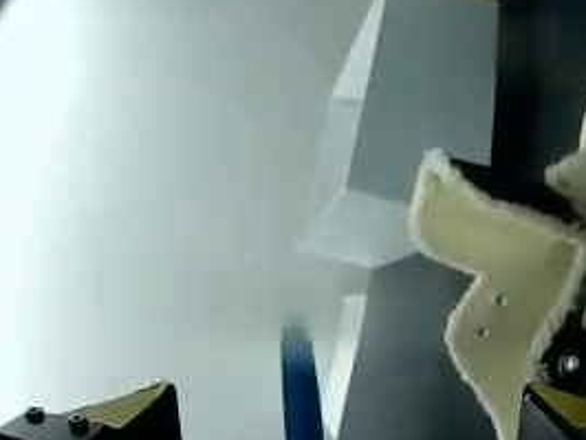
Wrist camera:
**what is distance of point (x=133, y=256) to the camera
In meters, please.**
Around 1.67 meters.

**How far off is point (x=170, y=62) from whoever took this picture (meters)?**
Around 1.78 meters.

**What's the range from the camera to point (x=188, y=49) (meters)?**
Around 1.79 meters.

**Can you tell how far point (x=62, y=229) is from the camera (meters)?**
Around 1.66 meters.

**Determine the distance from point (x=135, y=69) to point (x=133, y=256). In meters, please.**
Around 0.75 meters.

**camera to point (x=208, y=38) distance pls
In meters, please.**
Around 1.80 meters.

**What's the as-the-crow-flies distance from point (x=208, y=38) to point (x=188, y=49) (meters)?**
Around 0.09 meters.

